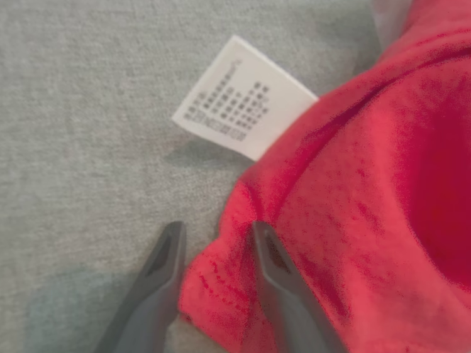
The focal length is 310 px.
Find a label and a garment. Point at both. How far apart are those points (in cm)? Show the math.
Label: pixel (244, 97), depth ≈ 7.9 cm
Garment: pixel (419, 207), depth ≈ 9.6 cm
Difference in the image plane ≈ 6.3 cm
Depth difference = 9.6 - 7.9 = 1.7 cm
Total distance = √(difference in the image plane² + depth difference²) = √(6.3² + 1.7²) = 6.5 cm
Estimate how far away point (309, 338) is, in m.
0.066
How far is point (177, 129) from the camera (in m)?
0.101
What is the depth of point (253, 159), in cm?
10.6
